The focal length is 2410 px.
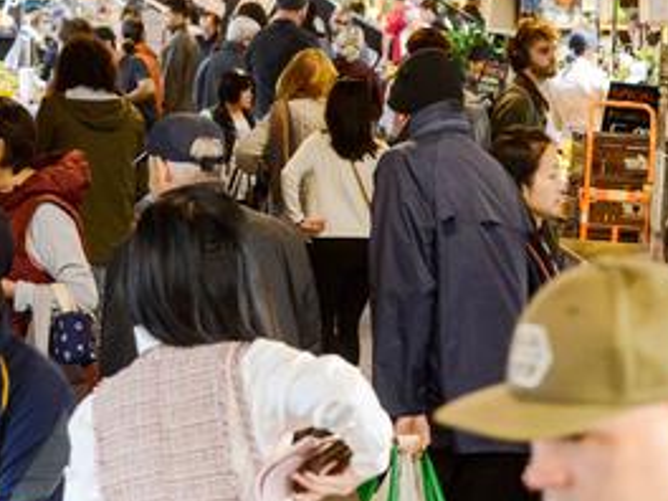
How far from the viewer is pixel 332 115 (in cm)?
1008

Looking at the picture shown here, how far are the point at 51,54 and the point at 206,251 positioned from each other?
73.7ft

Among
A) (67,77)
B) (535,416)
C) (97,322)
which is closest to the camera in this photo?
(535,416)

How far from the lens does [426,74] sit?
6.87m

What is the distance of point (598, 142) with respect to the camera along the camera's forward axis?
1560 cm

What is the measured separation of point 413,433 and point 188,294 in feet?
7.62

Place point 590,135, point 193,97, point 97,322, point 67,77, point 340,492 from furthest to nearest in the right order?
point 193,97
point 590,135
point 67,77
point 97,322
point 340,492

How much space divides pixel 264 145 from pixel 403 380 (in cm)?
527

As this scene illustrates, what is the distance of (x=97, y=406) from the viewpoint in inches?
162

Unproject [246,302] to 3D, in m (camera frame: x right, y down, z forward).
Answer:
(-0.15, 0.09, 4.13)

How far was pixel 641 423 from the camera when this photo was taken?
2.24 metres

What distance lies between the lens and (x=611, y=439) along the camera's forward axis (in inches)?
88.1

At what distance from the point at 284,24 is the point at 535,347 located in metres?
11.7

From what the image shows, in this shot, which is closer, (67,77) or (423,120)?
(423,120)

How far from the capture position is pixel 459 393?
21.3 ft

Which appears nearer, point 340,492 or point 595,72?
point 340,492

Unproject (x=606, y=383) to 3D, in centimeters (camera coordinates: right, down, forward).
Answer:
(25, 12, 222)

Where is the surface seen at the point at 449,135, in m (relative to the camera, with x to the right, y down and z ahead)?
(0.32, -0.32, 6.76)

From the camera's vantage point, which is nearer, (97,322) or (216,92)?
(97,322)

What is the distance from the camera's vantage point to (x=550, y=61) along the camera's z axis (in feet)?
41.1

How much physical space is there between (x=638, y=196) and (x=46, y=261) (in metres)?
8.58

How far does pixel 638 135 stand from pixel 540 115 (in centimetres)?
346

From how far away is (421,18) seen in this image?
76.3 feet
